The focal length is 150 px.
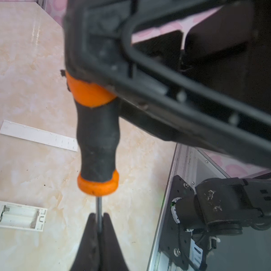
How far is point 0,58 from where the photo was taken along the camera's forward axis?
292 mm

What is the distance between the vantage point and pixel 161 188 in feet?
1.402

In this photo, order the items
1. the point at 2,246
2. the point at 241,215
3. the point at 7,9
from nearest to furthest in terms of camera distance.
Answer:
the point at 2,246 < the point at 241,215 < the point at 7,9

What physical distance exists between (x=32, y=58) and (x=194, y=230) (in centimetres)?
56.2

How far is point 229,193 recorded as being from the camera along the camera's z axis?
1.046 ft

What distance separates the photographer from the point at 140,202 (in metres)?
0.358

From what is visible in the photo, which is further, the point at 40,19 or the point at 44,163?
the point at 40,19

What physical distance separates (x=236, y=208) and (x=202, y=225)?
7.9 centimetres

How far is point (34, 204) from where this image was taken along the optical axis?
0.213 metres

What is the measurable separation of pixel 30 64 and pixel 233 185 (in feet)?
1.677

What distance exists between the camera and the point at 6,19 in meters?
0.358

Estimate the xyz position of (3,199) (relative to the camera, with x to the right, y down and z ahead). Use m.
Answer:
(-0.199, 0.092, 0.189)

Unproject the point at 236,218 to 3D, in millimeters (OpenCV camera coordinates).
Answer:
(157, 125, 294)

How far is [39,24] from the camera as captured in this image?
0.437 metres

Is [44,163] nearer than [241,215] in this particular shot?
Yes

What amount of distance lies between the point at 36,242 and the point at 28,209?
0.048 metres

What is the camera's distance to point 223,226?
302 mm
